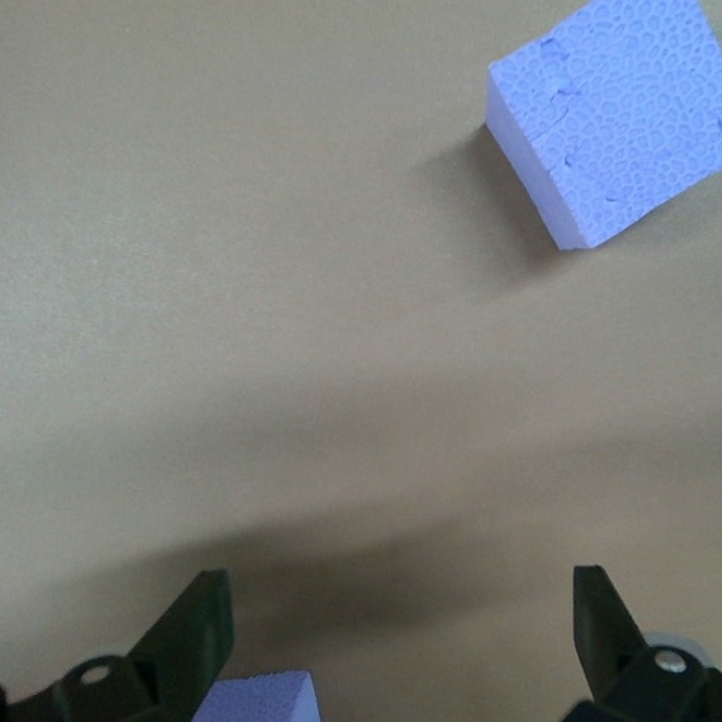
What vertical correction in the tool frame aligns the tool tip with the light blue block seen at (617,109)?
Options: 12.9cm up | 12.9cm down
12.9cm up
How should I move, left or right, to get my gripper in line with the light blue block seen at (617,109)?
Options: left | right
right
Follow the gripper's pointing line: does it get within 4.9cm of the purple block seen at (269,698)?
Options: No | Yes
No
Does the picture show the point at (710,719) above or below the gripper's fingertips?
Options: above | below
below
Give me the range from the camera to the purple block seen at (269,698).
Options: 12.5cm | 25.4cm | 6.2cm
25.4cm
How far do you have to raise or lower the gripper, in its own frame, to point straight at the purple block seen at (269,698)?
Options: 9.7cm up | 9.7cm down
9.7cm down
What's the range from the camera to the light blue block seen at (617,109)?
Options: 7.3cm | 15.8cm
15.8cm
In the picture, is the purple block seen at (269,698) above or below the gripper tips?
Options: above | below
below
